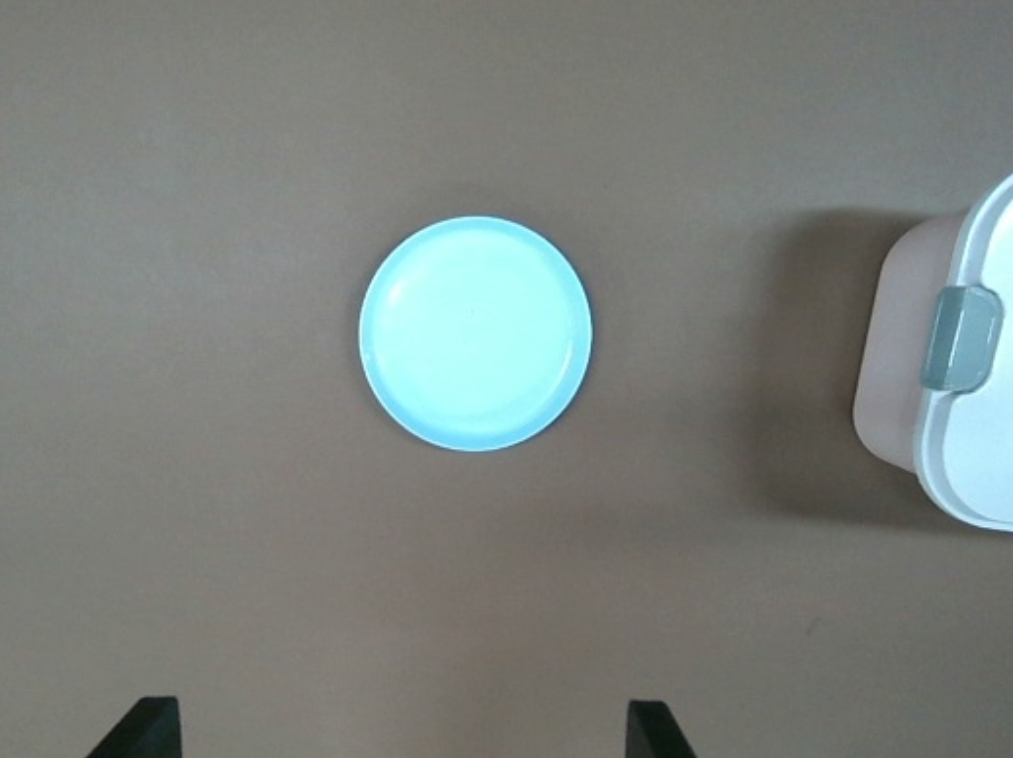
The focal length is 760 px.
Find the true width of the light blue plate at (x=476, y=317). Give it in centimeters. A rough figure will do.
18
